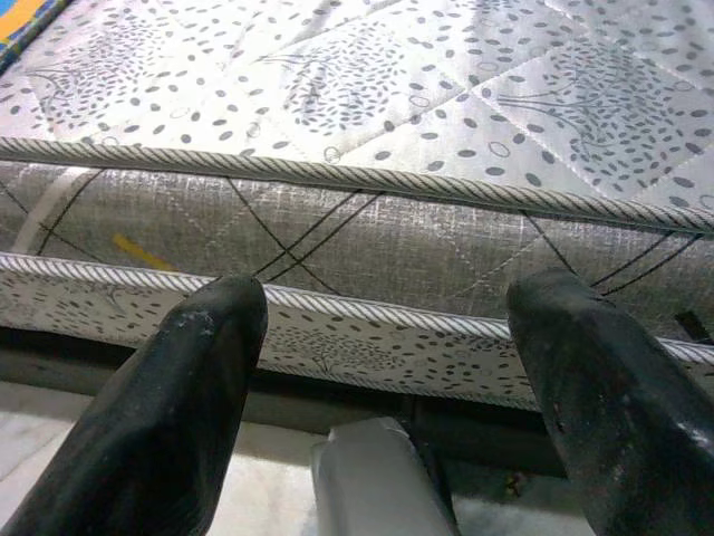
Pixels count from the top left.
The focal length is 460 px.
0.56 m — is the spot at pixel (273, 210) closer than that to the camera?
yes
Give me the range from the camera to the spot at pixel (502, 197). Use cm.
20.9
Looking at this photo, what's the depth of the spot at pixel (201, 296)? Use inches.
3.2
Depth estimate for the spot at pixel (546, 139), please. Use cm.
22.6
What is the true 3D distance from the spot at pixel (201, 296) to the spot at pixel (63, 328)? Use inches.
14.6
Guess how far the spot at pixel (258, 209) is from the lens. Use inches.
9.0
